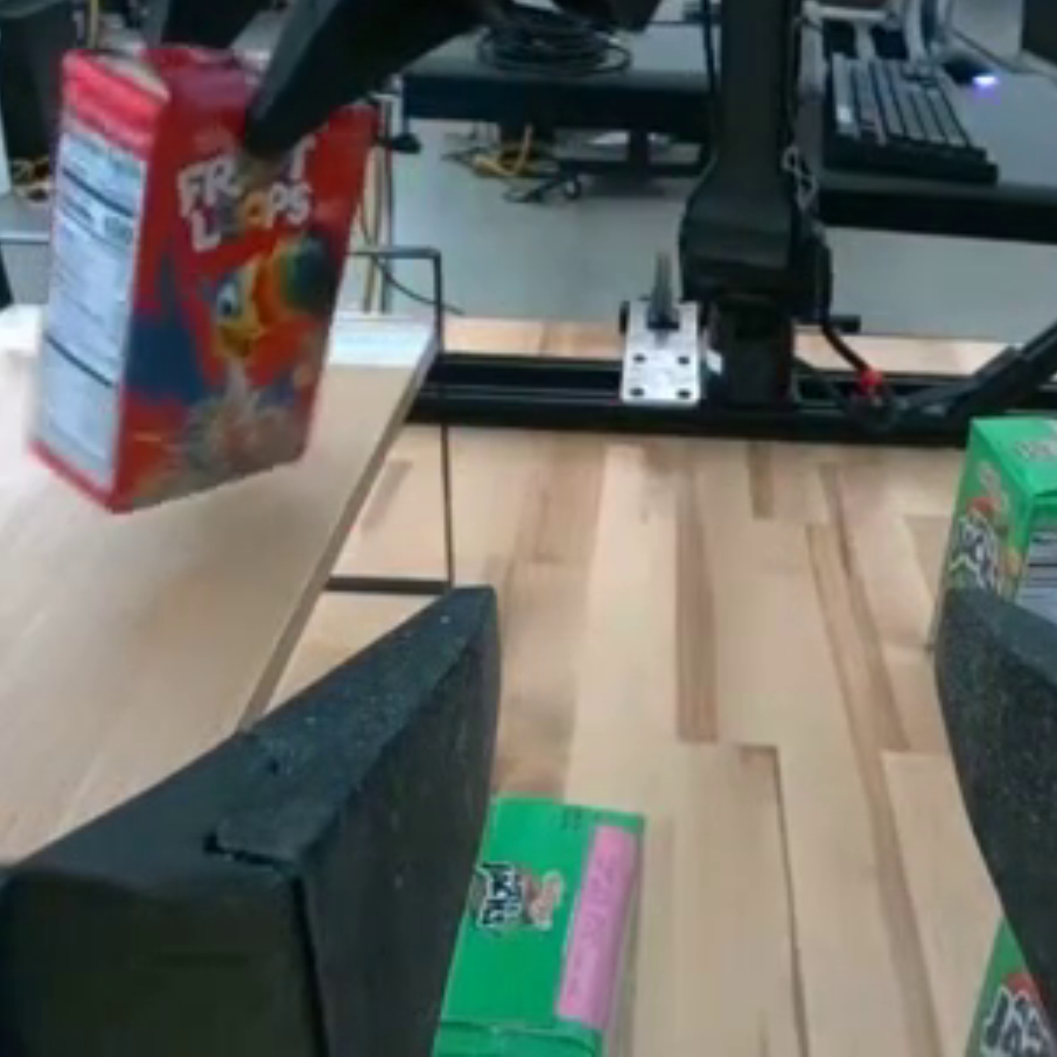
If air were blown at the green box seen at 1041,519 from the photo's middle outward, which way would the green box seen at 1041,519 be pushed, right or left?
Right.
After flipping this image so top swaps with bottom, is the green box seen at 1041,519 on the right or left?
Right.
